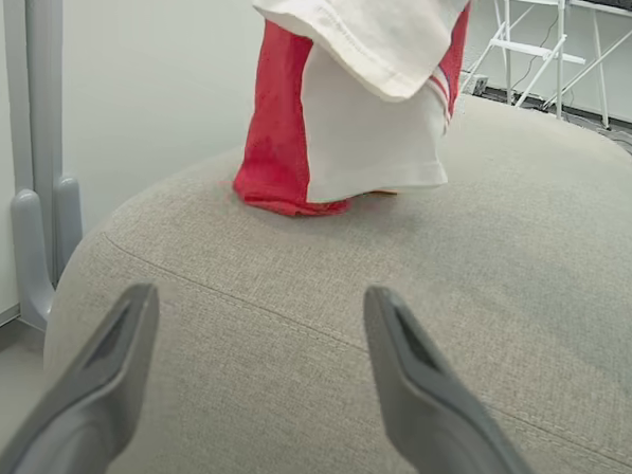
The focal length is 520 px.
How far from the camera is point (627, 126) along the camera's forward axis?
3.388 metres

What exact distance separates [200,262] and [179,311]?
0.037m

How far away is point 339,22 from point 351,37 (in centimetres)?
1.1

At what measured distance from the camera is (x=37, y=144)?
0.594 meters

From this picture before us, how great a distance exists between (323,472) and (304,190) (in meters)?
0.194

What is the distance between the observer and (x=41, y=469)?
6.0 cm

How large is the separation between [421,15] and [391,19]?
0.019 metres

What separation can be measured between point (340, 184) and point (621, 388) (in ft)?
0.697

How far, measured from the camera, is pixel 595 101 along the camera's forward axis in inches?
134.14

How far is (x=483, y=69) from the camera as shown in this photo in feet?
11.079

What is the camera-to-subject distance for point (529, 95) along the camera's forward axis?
127.91 inches

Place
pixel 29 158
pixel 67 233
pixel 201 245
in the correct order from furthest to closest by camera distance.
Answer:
pixel 67 233
pixel 29 158
pixel 201 245

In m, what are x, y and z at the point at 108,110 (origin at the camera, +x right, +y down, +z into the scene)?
(-0.284, -0.176, 0.694)

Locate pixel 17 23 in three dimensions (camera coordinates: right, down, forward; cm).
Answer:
(-31.3, -22.8, 51.9)

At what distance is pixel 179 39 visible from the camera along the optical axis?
797 millimetres

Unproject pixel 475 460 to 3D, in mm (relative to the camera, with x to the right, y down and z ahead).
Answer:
(22, 31, 72)

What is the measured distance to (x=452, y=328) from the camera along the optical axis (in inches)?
12.81

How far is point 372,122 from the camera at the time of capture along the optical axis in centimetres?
36.6

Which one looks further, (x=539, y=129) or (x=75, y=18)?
(x=539, y=129)

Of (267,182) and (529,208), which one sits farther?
(529,208)

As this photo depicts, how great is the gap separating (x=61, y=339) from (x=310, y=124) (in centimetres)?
24.8

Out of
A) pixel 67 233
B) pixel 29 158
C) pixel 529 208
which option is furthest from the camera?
pixel 67 233

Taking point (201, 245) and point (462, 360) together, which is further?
point (201, 245)
